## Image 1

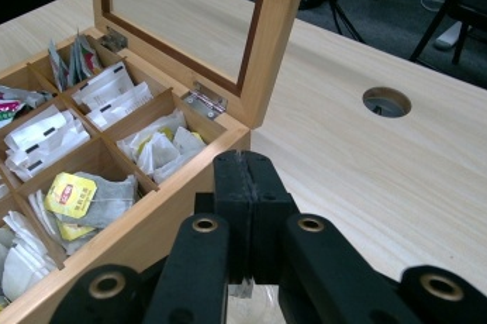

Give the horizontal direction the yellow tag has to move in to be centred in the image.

right

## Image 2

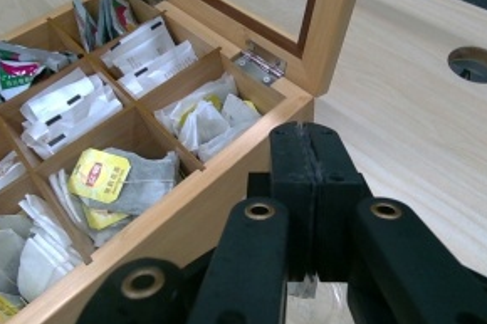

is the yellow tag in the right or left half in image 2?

left

